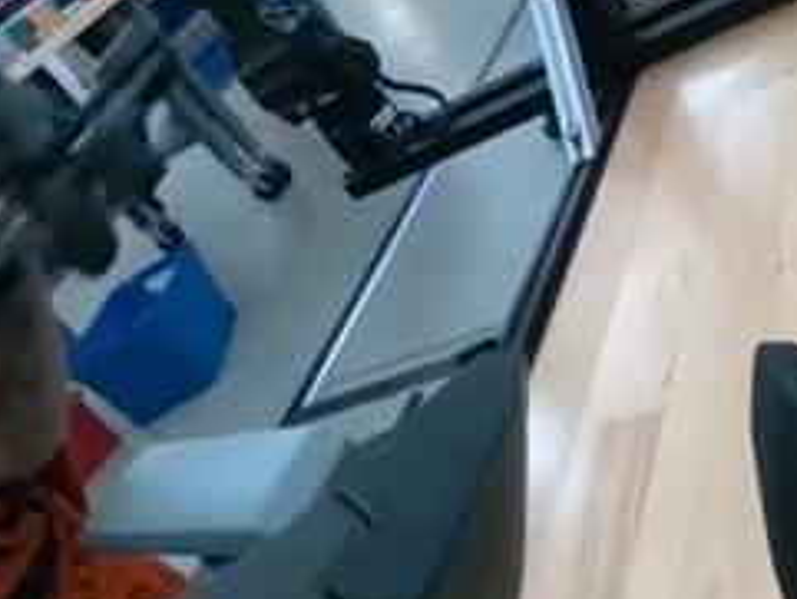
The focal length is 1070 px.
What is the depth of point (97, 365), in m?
3.141
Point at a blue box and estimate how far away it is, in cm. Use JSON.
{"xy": [147, 359], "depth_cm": 314.7}
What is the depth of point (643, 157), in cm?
68.8
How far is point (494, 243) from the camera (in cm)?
284.4
